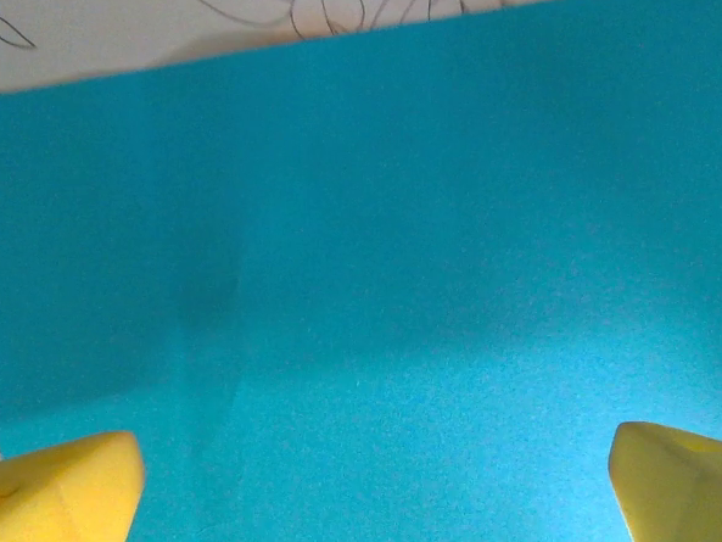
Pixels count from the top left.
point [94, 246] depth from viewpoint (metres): 0.11
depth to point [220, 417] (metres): 0.12
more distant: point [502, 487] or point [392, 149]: point [502, 487]
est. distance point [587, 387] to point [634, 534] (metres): 0.04
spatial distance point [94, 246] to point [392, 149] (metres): 0.07
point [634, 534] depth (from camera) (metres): 0.09
